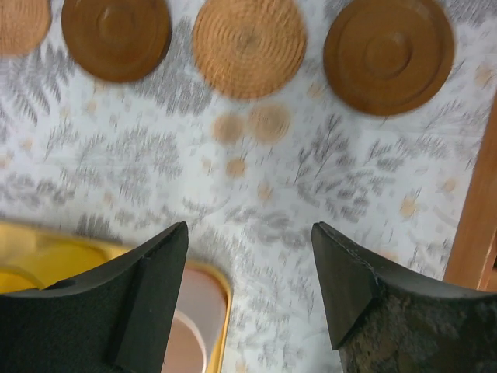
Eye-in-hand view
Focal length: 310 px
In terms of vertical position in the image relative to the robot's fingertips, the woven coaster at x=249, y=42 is further up.
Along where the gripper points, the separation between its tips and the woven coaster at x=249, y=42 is 20.3 centimeters.
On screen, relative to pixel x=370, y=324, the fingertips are higher.
